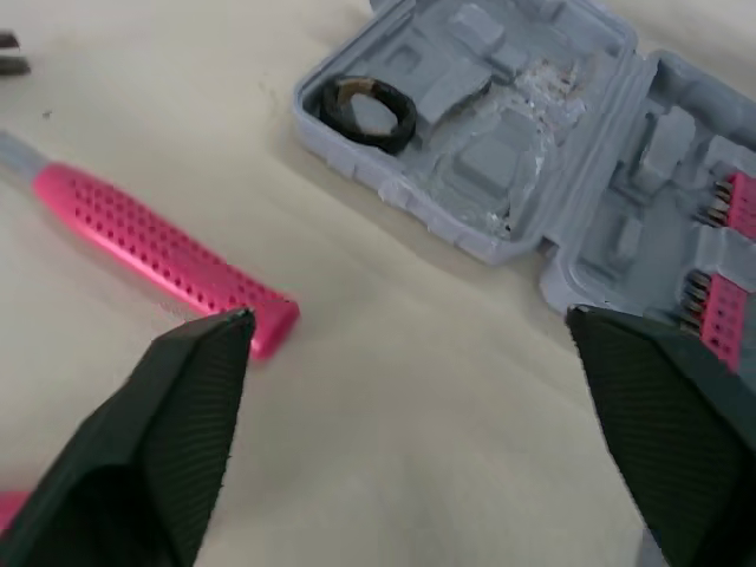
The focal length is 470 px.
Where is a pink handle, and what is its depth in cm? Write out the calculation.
Position in the image: (90, 206)
Edge pixels: (36, 177), (285, 336)
Apparent span = √((285 - 36)² + (336 - 177)²) = 295 px
True span ≈ 10.3 cm
Distance from the camera = focal length · true span / apparent span = 470 · 10.3 / 295 = 16.4 cm
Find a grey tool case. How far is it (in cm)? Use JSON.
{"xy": [568, 142], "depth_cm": 22.6}
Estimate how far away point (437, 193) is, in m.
0.199
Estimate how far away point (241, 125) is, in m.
0.203
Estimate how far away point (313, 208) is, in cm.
19.1
